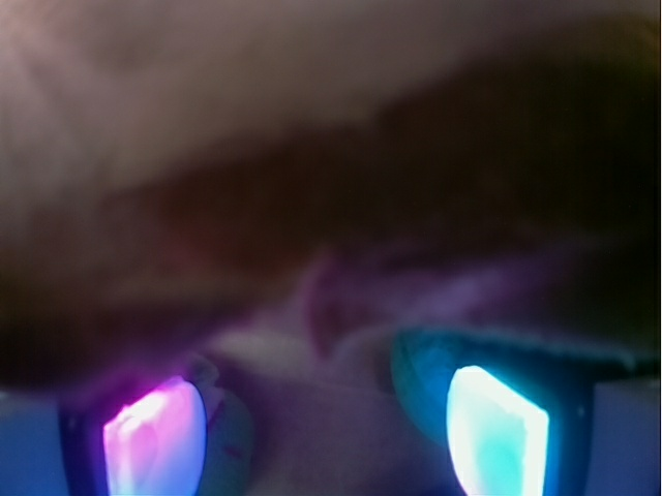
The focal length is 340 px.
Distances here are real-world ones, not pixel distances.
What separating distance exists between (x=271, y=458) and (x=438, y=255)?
0.076 metres

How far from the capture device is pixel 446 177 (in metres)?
0.097

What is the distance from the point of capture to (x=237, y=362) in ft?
0.325

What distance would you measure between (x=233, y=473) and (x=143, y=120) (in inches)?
4.32

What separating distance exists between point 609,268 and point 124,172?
14.9cm

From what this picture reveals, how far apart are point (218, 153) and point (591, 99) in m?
0.115

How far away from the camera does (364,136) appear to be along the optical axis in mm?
98

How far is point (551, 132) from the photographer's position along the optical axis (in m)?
0.097

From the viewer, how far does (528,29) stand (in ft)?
0.322

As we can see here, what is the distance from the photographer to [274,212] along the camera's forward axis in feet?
0.327

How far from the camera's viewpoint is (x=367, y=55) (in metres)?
0.100

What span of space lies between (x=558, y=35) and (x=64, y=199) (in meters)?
0.164

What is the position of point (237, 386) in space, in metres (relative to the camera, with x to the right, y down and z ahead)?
(-0.022, 0.039, 0.099)

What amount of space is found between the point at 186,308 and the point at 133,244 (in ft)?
0.083

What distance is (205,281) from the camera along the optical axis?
100mm

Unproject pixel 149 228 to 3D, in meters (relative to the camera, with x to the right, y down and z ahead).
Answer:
(-0.050, -0.007, 0.101)

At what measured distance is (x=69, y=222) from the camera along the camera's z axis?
102mm

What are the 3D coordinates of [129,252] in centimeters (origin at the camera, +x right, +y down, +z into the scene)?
(-5.6, 0.0, 10.1)
